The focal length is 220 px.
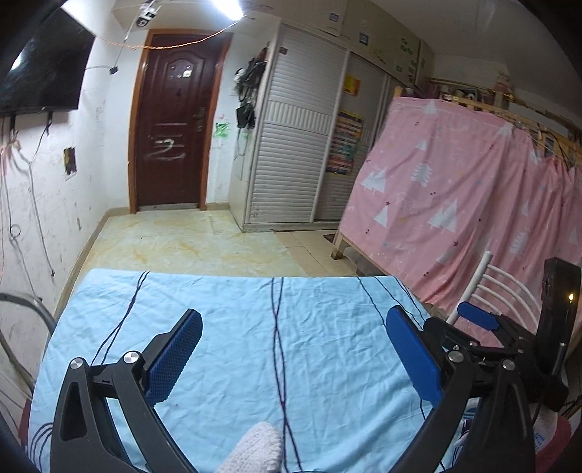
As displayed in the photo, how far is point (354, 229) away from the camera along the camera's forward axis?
1.729m

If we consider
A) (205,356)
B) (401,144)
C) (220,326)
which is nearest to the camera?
(205,356)

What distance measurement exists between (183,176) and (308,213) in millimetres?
1431

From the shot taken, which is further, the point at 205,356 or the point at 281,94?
the point at 281,94

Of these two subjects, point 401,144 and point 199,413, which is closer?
point 199,413

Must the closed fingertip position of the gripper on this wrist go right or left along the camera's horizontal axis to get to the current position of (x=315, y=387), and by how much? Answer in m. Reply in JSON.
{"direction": "right", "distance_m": 0.026}

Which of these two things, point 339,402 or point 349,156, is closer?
point 339,402

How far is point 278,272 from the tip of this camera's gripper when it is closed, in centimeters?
155.8

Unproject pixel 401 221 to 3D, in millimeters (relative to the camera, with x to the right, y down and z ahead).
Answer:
(747, -178, 1395)

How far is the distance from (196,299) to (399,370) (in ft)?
0.944

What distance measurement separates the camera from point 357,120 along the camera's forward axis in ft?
6.698

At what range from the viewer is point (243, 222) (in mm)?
2071

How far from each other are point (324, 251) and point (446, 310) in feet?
4.061

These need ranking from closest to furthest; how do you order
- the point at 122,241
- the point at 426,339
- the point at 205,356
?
the point at 426,339 → the point at 205,356 → the point at 122,241

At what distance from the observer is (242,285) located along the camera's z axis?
1.086ft

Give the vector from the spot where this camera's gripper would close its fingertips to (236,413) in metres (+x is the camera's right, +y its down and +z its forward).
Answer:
(-0.052, 0.122, 0.033)

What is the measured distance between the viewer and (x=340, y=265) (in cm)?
191.8

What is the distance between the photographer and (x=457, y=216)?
3.535ft

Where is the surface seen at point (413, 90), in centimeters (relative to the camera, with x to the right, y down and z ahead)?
(147.2, -190.4, 190.5)

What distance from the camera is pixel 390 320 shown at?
0.106m

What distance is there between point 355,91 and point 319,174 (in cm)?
101.3

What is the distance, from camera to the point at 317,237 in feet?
7.648

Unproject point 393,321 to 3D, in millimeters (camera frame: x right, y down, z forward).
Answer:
(52, 38, 102)

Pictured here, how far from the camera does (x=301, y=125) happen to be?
5.874ft

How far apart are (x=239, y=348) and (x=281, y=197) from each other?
6.430ft

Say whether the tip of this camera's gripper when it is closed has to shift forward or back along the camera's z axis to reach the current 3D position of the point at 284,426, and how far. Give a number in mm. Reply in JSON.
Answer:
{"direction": "forward", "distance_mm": 30}

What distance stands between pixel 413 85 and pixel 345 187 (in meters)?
1.676
